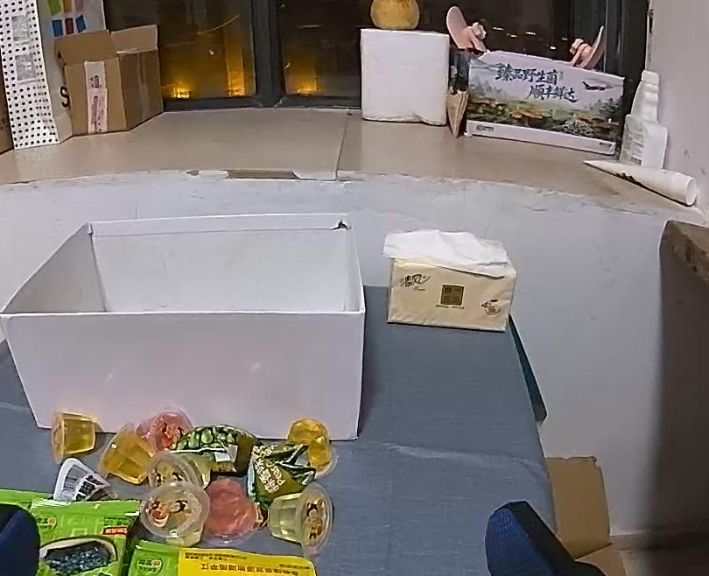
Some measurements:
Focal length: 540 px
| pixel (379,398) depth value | 47.7 cm. |
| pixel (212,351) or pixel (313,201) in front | Pixel (212,351). |
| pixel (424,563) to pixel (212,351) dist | 21.1 cm. |
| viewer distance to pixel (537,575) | 8.5 cm. |
